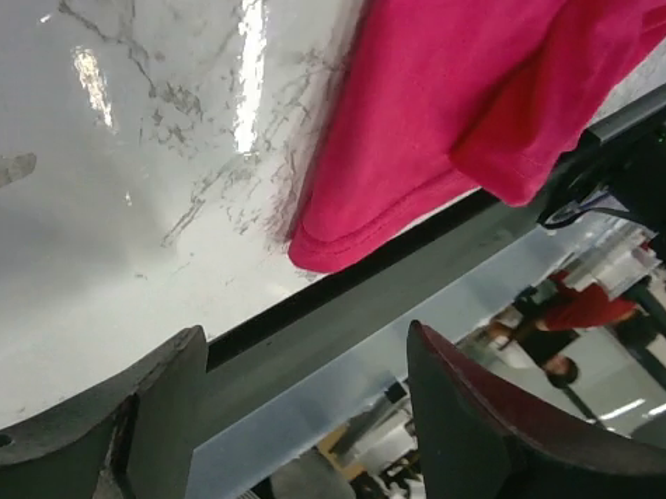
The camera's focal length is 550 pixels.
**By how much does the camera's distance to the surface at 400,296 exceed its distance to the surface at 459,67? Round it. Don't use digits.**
twenty-one centimetres

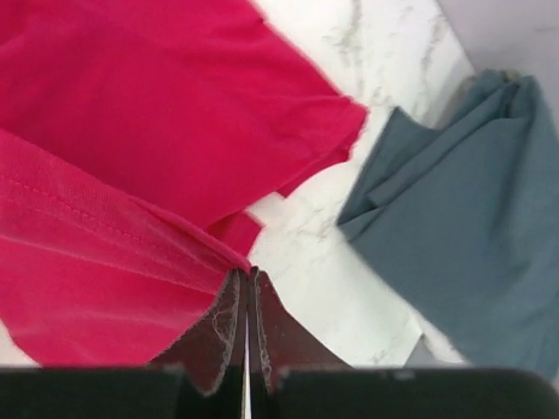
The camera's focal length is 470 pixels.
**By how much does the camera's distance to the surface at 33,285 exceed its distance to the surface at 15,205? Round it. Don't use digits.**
five centimetres

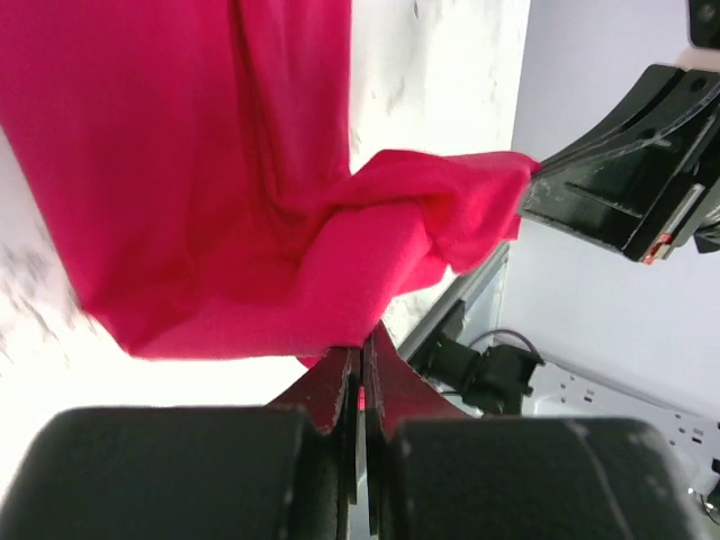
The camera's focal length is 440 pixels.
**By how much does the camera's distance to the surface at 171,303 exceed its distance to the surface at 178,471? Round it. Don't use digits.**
twenty centimetres

